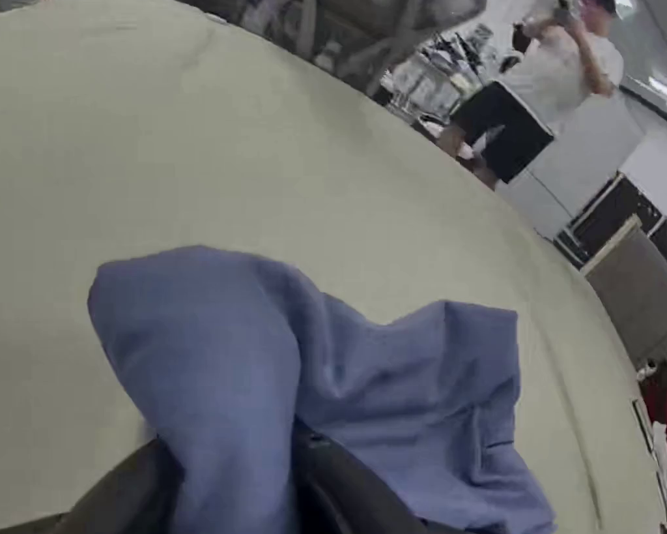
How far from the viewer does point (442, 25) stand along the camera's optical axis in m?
0.866

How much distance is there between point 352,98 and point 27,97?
0.740m

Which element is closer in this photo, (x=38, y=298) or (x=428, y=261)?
(x=38, y=298)

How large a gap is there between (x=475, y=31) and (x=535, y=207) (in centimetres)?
309.6

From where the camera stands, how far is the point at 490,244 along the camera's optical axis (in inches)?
25.15

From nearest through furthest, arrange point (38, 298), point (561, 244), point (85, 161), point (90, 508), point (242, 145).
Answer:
point (90, 508)
point (38, 298)
point (85, 161)
point (242, 145)
point (561, 244)

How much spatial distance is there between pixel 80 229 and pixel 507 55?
3313 millimetres

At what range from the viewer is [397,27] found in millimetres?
875

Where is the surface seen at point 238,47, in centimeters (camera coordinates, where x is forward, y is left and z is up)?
(62.4, 16.4, 42.8)

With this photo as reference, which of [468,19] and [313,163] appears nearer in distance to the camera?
[313,163]

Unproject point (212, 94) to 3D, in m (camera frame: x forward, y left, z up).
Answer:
(0.389, 0.134, 0.204)

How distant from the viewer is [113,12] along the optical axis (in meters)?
0.445

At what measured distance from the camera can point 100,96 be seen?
260 mm

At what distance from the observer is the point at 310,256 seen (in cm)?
28.0

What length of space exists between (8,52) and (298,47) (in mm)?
826

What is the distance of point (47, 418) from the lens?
10.0 cm

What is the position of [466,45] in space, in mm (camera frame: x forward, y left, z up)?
(2467, -1110, 1657)

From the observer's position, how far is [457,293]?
40.6cm

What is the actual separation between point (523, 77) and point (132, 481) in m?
3.369

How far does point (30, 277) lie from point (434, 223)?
47.7cm

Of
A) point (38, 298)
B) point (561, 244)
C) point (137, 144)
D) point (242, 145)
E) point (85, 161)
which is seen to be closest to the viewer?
point (38, 298)

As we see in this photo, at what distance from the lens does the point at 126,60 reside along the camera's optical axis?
0.337 m

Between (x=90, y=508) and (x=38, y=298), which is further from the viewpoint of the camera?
(x=38, y=298)
